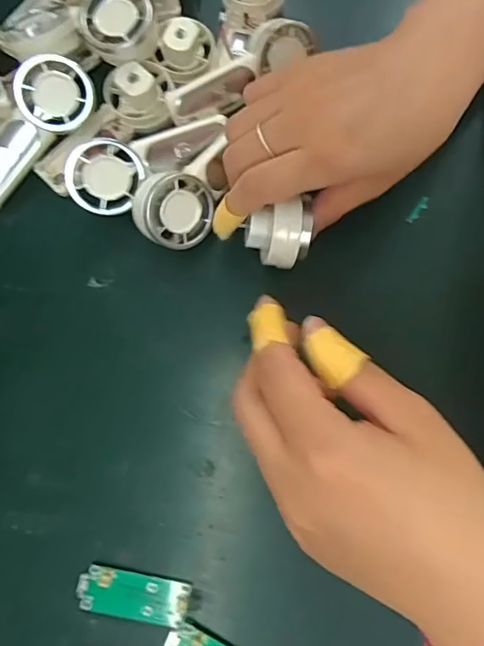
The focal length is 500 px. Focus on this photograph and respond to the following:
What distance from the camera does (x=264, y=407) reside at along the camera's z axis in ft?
0.620

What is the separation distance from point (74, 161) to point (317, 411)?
0.178 m

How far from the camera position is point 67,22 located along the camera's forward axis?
277 mm

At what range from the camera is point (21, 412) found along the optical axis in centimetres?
27.0

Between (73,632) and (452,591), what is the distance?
177 mm

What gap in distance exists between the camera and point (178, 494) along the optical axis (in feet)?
0.857

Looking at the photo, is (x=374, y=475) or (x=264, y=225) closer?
(x=374, y=475)

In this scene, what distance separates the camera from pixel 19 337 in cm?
27.7

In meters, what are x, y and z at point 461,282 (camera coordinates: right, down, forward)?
(0.162, -0.030, 0.360)

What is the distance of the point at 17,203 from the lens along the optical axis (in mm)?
291

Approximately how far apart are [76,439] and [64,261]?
3.86 inches

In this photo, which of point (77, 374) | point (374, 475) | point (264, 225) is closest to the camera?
point (374, 475)

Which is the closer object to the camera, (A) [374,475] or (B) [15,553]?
(A) [374,475]

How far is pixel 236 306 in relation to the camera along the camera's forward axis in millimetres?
295

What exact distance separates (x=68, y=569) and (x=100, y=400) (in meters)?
0.079

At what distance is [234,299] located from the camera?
0.296 meters

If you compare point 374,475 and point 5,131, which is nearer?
point 374,475

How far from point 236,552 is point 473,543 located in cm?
12.7

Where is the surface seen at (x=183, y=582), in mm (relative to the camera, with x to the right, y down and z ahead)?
(-27, 123, 255)

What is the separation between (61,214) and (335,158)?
0.164m

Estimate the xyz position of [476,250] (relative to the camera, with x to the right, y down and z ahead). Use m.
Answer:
(0.172, -0.053, 0.354)

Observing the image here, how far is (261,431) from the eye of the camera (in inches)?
7.39

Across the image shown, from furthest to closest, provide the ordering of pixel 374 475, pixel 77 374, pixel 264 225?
1. pixel 77 374
2. pixel 264 225
3. pixel 374 475
